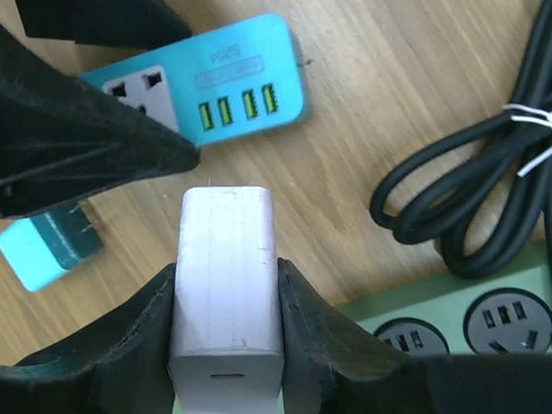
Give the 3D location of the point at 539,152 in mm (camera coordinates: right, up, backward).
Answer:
(106, 22, -190)

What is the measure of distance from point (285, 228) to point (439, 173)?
0.268ft

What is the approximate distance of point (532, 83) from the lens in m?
0.189

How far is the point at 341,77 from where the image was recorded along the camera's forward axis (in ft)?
0.742

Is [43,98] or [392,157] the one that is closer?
[43,98]

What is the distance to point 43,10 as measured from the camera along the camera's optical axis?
0.196 m

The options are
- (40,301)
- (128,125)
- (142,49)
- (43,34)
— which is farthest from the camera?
(40,301)

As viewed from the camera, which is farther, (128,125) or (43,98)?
(128,125)

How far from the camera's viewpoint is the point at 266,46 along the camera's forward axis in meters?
0.200

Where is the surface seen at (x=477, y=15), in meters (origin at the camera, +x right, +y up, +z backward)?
(0.091, 0.086, -0.211)

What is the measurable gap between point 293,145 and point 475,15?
10.1 centimetres

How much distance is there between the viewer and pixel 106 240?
26.6cm

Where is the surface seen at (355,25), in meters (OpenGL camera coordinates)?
(0.038, 0.087, -0.221)

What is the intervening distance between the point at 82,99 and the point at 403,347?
17.2 cm

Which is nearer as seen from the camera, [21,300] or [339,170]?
[339,170]

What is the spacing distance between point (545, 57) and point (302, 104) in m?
0.098

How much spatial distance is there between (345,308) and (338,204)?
0.054 meters

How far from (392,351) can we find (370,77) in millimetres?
171

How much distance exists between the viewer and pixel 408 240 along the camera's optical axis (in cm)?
20.6

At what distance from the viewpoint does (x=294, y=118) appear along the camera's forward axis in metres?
0.204

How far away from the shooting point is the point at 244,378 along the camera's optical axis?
116 mm

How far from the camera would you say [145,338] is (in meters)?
0.091

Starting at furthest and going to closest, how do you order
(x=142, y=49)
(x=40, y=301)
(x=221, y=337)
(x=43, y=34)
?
(x=40, y=301) → (x=142, y=49) → (x=43, y=34) → (x=221, y=337)
